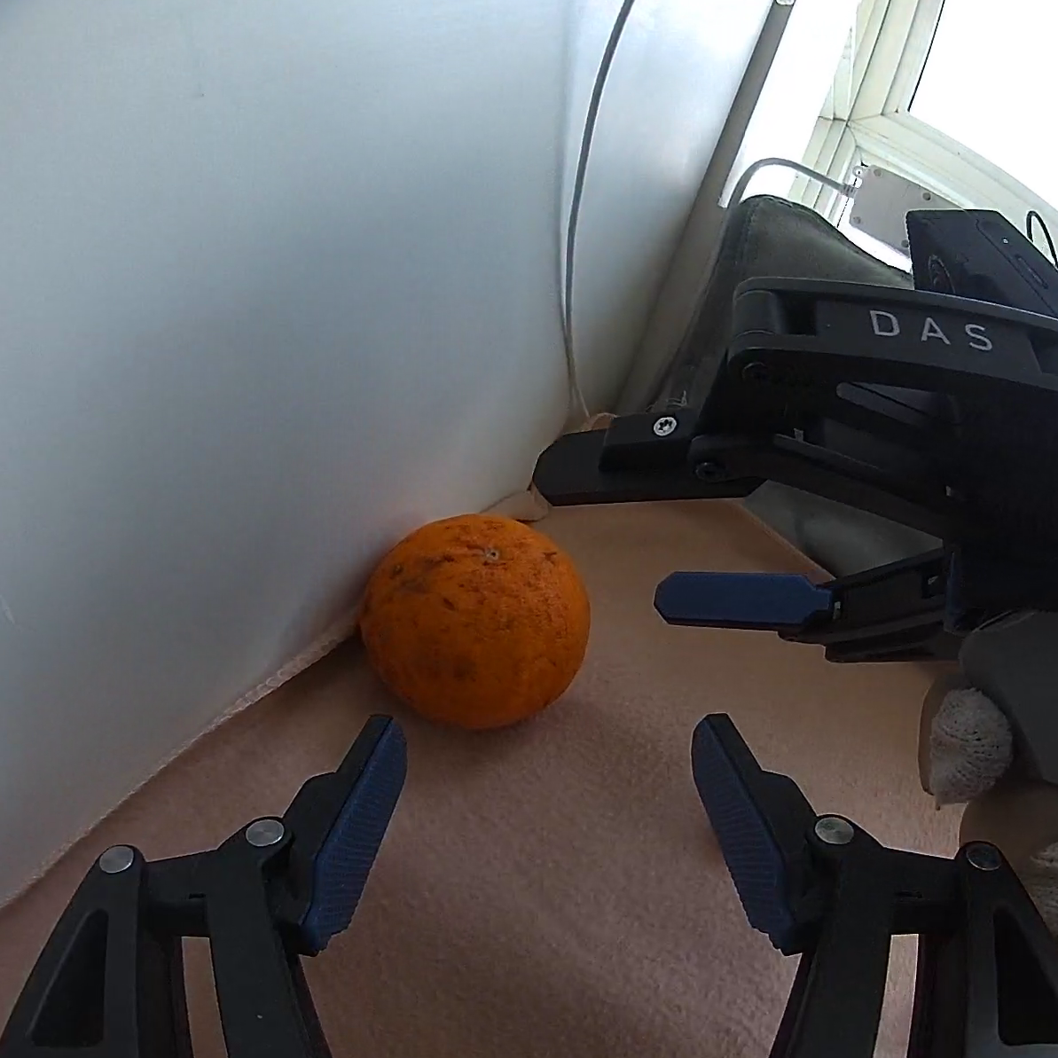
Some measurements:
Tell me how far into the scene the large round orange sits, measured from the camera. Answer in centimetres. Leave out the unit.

14.6

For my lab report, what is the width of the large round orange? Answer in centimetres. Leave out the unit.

6.9

